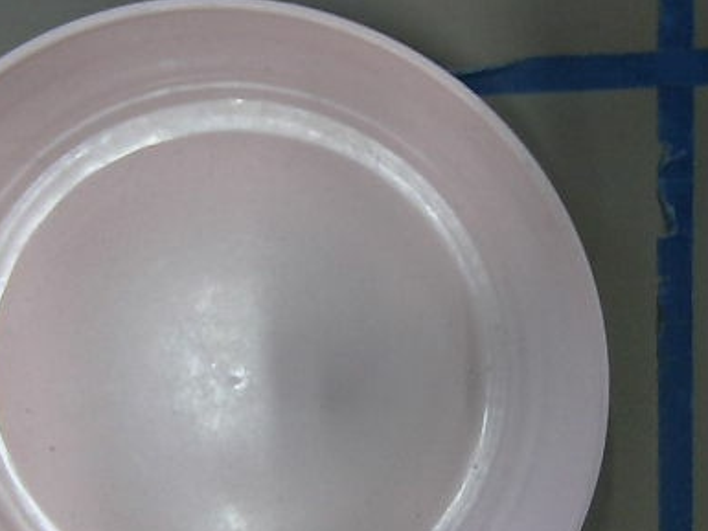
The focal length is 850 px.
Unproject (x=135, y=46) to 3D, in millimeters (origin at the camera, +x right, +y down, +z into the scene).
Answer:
(-57, -57, 226)

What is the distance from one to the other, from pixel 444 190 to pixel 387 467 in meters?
0.08

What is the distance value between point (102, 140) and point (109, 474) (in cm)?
9.6

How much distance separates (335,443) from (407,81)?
0.340 ft

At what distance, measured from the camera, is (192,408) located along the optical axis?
245 millimetres

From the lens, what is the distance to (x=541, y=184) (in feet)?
0.73

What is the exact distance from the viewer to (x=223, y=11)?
0.724ft

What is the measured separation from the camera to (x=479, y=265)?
240 mm

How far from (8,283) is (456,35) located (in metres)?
0.14

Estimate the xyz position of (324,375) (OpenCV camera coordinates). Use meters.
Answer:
(-0.008, 0.032, 0.244)

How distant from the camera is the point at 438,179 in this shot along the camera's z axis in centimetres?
23.9

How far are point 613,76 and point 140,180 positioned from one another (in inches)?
5.30

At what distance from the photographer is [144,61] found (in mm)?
228

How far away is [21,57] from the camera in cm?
22.0

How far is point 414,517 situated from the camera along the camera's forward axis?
0.25 m

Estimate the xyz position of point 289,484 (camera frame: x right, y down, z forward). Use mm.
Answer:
(-19, 64, 246)

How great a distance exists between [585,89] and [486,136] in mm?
35

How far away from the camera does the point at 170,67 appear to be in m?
0.23
